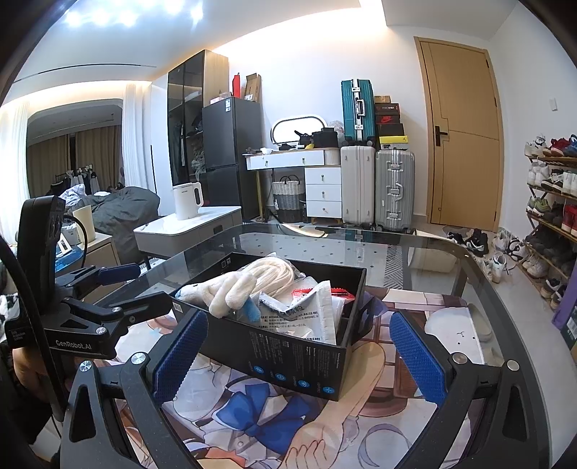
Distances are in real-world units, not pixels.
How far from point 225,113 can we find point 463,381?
259.1 cm

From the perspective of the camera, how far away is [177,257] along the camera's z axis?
0.487m

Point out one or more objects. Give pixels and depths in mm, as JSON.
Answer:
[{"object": "white plush rabbit", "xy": [227, 292], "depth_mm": 160}, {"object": "black open box", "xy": [288, 355], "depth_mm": 152}]

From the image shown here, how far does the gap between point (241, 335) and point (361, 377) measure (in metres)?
0.119

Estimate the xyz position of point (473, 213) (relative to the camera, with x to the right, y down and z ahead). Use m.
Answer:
(1.901, -0.401, 1.846)

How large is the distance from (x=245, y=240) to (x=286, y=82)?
2389mm

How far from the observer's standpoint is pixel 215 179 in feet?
7.734

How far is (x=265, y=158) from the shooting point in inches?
81.29

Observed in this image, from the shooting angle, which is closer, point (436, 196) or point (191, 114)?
point (436, 196)

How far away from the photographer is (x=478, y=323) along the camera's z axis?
0.700 ft

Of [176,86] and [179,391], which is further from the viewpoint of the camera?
[176,86]

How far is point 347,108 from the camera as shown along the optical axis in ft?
5.299

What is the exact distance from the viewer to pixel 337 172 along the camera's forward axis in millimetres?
1876

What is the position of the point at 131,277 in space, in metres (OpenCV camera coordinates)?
(-0.197, 0.032, 0.204)

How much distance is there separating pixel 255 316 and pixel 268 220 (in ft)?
7.637

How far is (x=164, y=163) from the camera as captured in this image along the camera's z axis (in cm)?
265.0

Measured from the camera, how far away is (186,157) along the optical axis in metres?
2.510

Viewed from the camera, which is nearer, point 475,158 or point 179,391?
point 179,391
